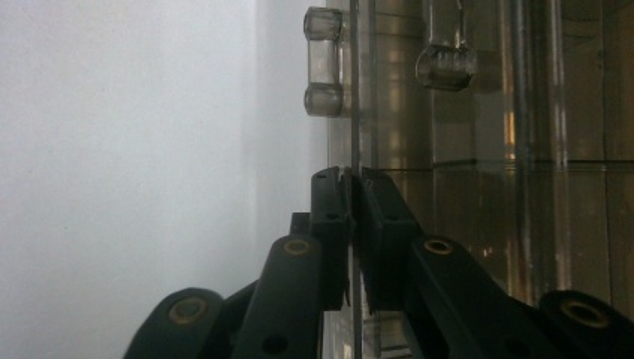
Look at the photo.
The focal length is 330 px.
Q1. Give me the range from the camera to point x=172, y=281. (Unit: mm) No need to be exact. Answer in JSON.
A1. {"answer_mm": 144}

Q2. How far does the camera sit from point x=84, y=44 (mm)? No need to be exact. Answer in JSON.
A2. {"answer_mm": 138}

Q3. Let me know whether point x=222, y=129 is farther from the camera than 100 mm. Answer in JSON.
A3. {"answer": true}

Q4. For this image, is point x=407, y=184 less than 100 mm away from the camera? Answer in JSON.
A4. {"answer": false}

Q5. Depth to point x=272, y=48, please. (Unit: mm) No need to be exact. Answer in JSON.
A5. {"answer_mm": 156}

